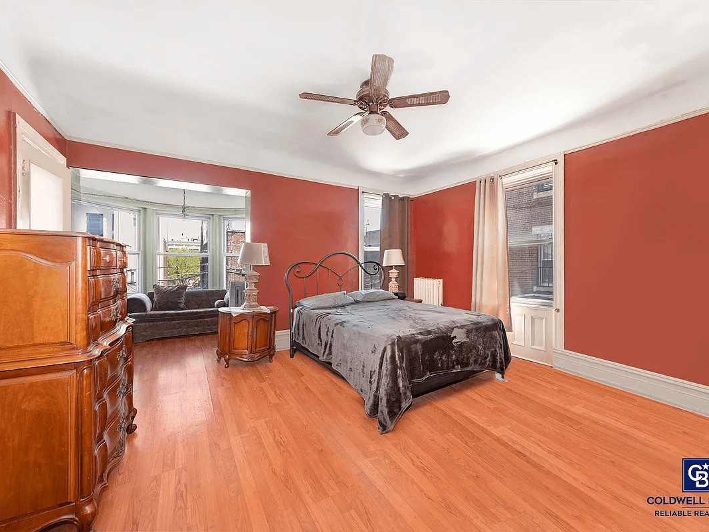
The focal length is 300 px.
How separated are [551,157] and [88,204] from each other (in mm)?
7337

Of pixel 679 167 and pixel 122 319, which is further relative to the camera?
pixel 679 167

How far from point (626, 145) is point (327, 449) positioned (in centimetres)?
380

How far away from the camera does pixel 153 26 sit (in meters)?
1.95

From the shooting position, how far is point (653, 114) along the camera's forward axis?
266 centimetres

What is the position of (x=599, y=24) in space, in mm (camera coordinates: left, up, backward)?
(-1564, 1543, -1861)

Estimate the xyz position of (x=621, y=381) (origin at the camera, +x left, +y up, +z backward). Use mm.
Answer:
(-2607, -1123, -2833)

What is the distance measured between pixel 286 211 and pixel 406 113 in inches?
85.1

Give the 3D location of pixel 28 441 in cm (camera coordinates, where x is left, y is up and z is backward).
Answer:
(134, -72, -127)

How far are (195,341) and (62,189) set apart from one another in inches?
103

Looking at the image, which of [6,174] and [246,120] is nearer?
[6,174]

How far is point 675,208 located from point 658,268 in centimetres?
54

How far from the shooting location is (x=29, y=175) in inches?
93.0

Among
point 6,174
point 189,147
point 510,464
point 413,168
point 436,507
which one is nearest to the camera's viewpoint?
point 436,507

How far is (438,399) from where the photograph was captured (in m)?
2.66

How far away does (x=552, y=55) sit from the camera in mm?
2145

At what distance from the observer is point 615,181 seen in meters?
2.92

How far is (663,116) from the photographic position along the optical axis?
261 centimetres

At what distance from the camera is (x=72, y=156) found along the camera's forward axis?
3285mm

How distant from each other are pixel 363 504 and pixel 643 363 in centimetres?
293

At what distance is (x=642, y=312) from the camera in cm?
274

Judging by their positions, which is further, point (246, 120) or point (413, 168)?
point (413, 168)

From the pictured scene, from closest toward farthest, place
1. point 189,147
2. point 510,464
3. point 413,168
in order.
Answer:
point 510,464
point 189,147
point 413,168
